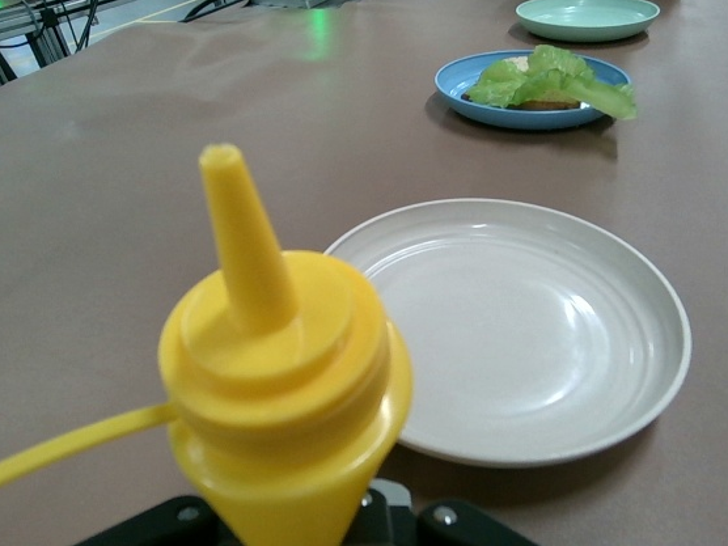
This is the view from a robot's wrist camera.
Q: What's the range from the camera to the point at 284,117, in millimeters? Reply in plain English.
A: The camera is separated from the point at 284,117 by 550 millimeters.
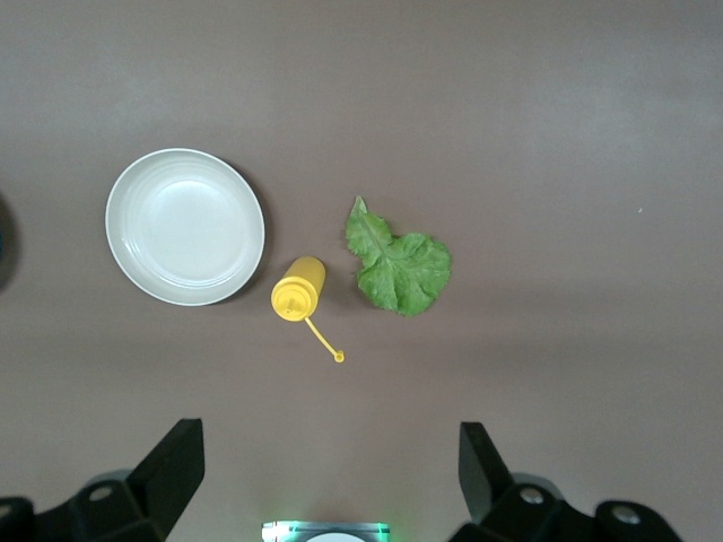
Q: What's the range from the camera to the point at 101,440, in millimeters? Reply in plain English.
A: The camera is separated from the point at 101,440 by 633 millimeters.
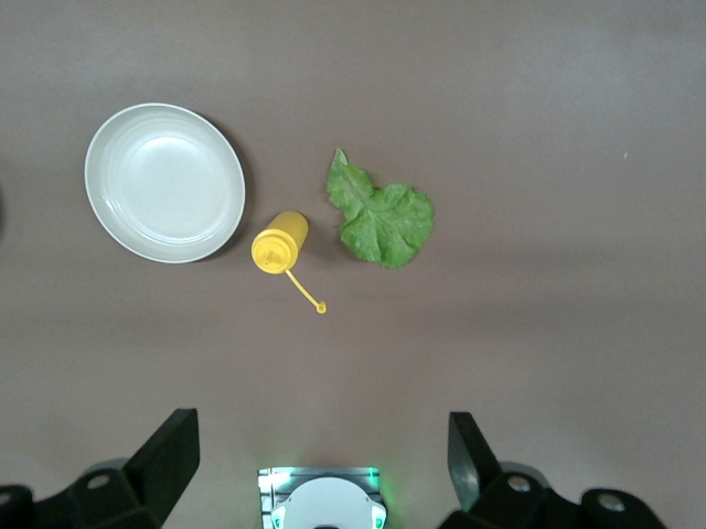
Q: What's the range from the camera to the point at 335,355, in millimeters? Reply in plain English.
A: The camera is separated from the point at 335,355 by 627 millimeters.
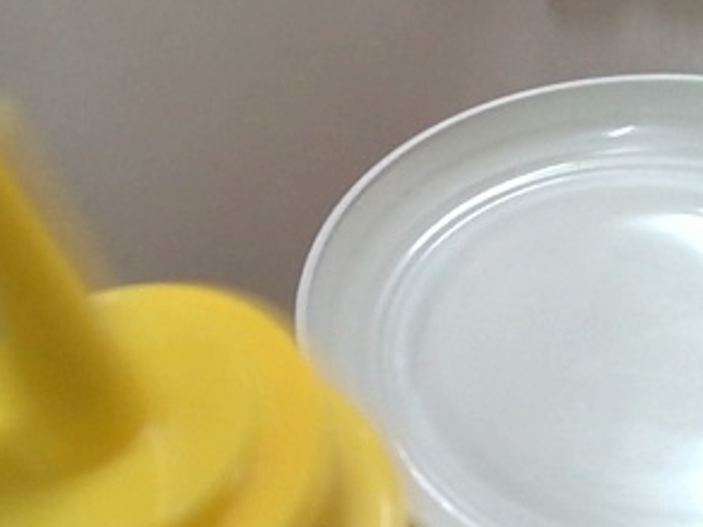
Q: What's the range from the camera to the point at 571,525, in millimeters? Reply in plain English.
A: The camera is separated from the point at 571,525 by 219 millimeters.
